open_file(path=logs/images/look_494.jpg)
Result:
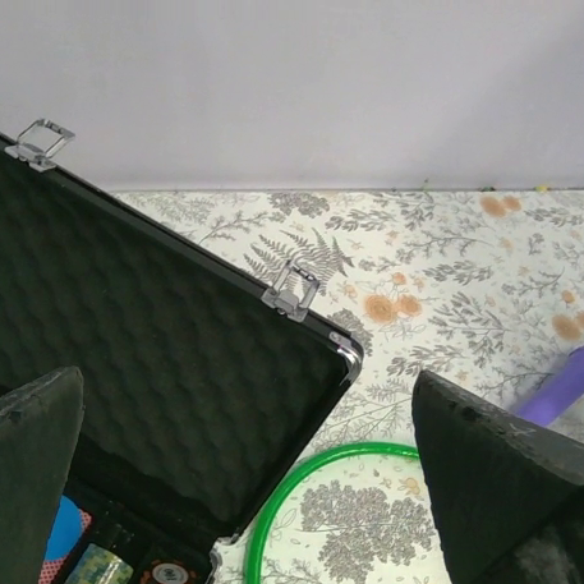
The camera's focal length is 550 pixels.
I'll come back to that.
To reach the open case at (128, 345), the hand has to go left.
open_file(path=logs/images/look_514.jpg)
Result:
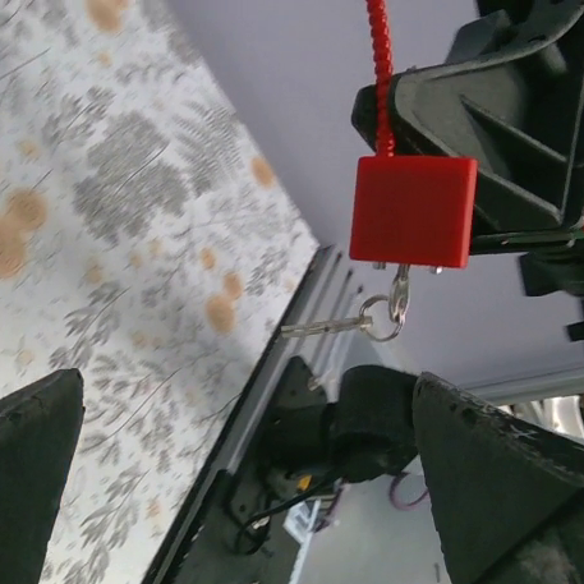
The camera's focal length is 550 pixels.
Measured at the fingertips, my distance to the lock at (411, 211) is 7 centimetres.
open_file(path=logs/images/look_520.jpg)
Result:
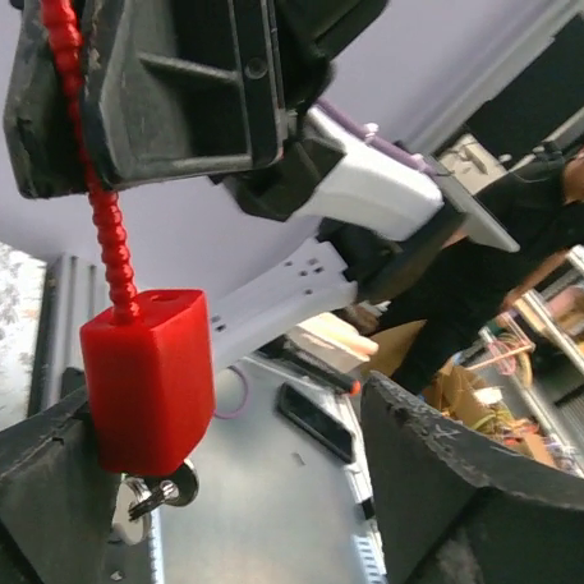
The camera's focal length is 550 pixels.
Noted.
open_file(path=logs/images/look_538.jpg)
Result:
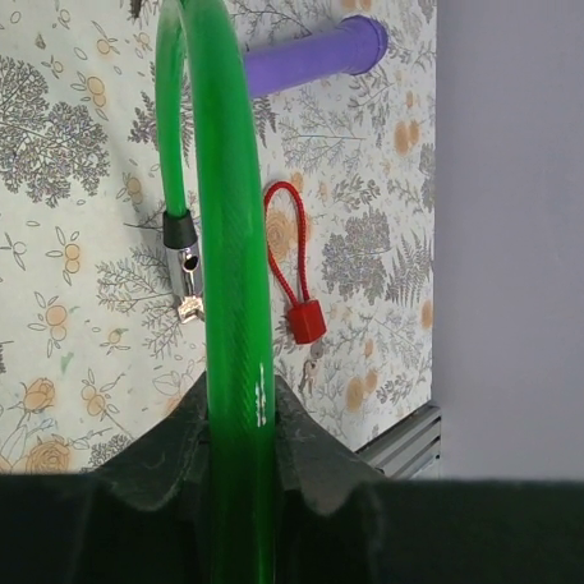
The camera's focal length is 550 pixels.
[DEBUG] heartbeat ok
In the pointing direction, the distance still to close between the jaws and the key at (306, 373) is 20 centimetres.
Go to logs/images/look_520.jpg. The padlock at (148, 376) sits 5 centimetres from the gripper's fingertips.
